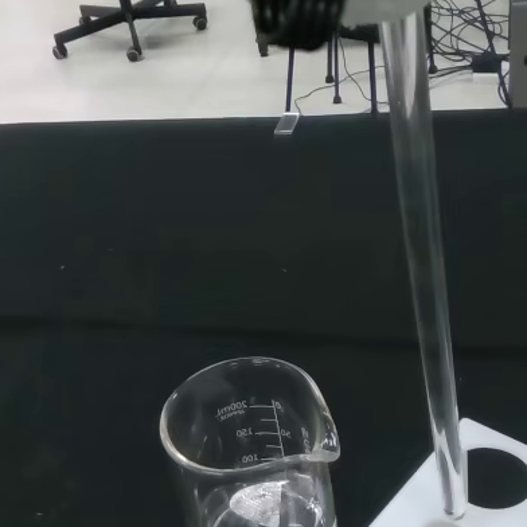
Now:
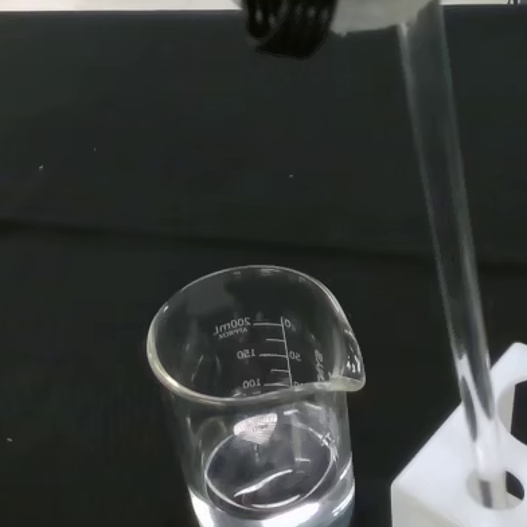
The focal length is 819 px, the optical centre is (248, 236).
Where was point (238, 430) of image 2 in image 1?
[239, 499]
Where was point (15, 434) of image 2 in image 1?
[45, 509]
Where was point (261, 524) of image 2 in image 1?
out of view
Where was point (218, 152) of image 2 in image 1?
[221, 250]
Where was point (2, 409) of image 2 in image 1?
[33, 487]
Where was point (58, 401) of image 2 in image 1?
[82, 479]
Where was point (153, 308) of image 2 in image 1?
[164, 396]
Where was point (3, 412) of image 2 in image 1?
[34, 489]
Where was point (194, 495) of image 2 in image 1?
out of view
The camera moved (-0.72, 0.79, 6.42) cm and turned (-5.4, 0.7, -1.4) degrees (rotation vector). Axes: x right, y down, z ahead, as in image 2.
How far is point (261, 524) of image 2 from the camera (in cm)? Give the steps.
In image 1: out of view, so can't triangulate
Estimated depth ~ 29.4 cm
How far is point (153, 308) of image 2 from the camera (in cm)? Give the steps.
In image 1: (164, 396)
Lens distortion: small
Corrected for the turn = (164, 396) rotated by (5.4, -0.7, 1.4) degrees = (152, 315)
Parallax in y = 315 - 308 = 7 px, too small to triangulate
Estimated depth ~ 43.7 cm
